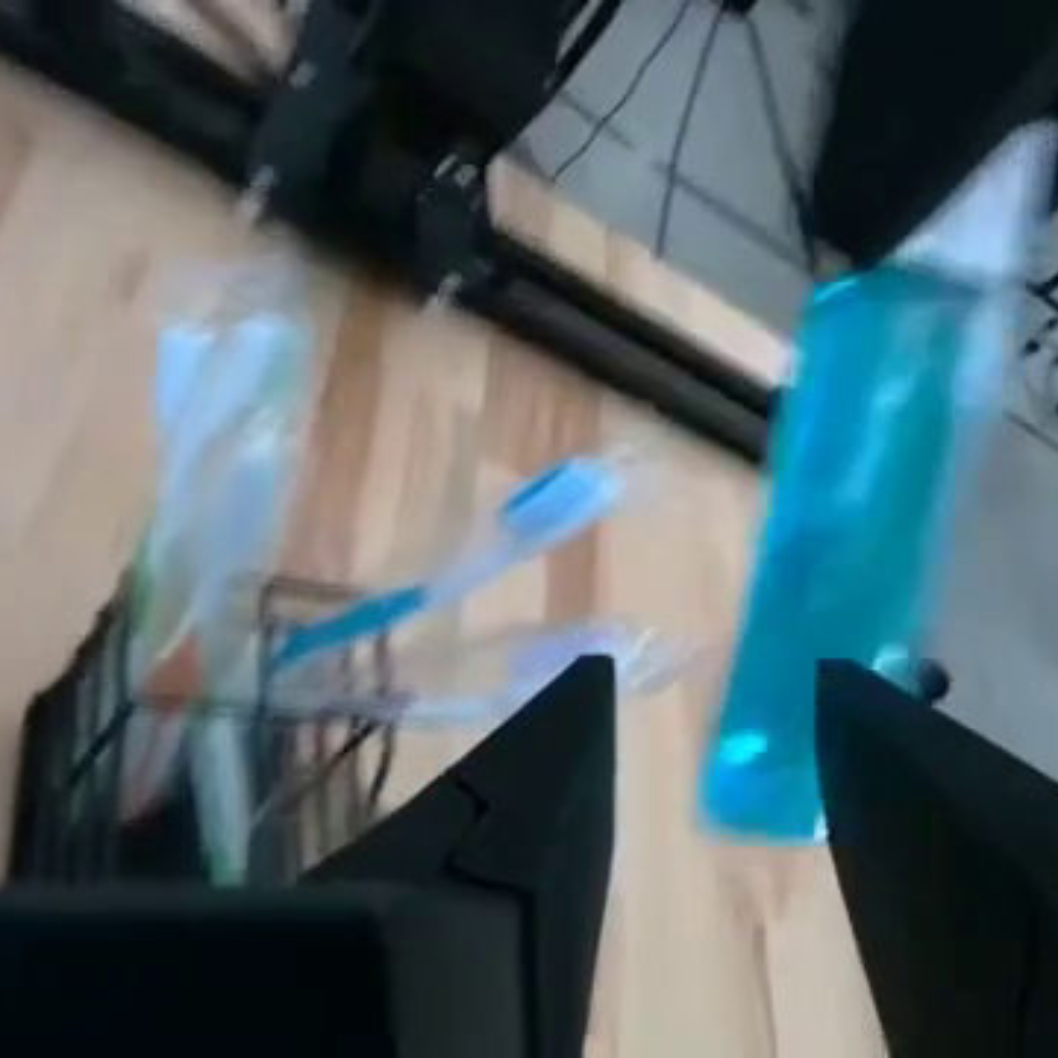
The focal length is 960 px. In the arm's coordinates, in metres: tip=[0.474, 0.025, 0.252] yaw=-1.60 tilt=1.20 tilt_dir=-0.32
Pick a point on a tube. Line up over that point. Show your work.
Tube: at (844, 574)
Where the gripper would land: below the picture
Offset right in the picture: about 0.006 m
Offset up in the picture: about 0.010 m
Picture right, in the arm's axes = (cos(yaw), sin(yaw)) = (cos(-1.60), sin(-1.60)) = (-0.029, -1.000)
Picture up, in the arm's axes = (-sin(yaw), cos(yaw)) = (1.000, -0.029)
Move = offset right * picture right + offset up * picture up = 0.006 * (-0.029, -1.000) + 0.010 * (1.000, -0.029) = (0.010, -0.006) m
New position = tip + move = (0.474, 0.025) + (0.010, -0.006) = (0.484, 0.019) m
Distance to move = sqrt(0.010^2 + (-0.006)^2) = 0.012 m
Lined up already (within 0.02 m)? 0.012 < 0.02, so yes
